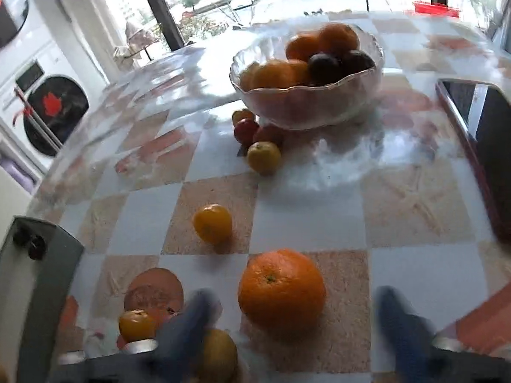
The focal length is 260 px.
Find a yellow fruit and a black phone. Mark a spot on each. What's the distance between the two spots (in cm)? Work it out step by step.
Yellow fruit: pixel (262, 153), depth ≈ 16.2 cm
Black phone: pixel (505, 177), depth ≈ 12.7 cm
Gap across the image ≈ 15.7 cm
Depth gap = 16.2 - 12.7 = 3.5 cm
Straight-line distance = √(gap across the image² + depth gap²) = √(15.7² + 3.5²) = 16.1 cm
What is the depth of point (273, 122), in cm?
18.4
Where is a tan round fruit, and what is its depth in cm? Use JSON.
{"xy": [217, 363], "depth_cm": 10.1}
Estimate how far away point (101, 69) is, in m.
1.252
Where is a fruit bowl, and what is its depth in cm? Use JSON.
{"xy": [300, 107], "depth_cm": 16.6}
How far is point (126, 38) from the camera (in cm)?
100.8
